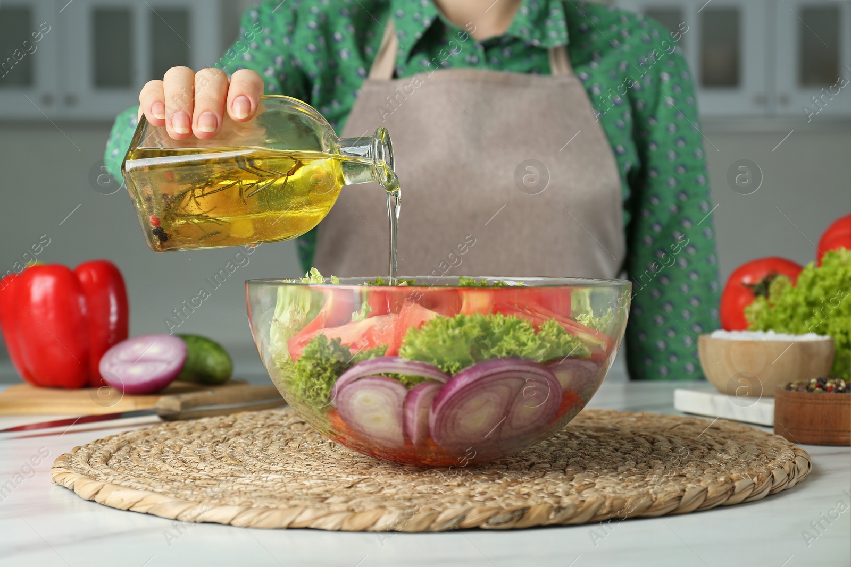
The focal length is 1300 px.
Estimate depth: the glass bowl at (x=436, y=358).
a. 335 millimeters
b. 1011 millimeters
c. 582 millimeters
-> c
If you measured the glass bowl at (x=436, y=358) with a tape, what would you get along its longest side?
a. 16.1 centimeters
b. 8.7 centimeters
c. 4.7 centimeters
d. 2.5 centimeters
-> a
